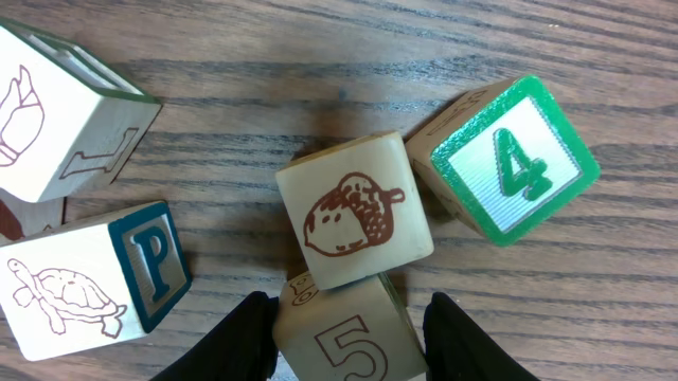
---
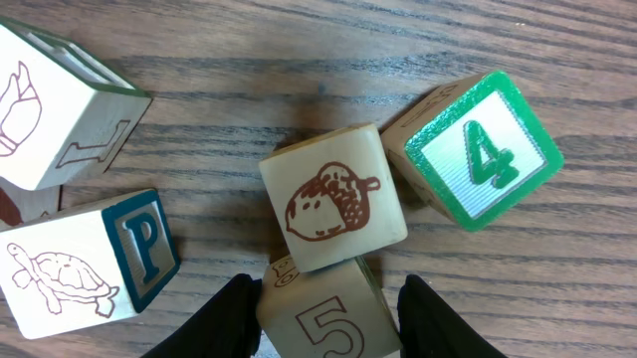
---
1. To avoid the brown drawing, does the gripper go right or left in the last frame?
Right.
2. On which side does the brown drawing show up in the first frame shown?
Left.
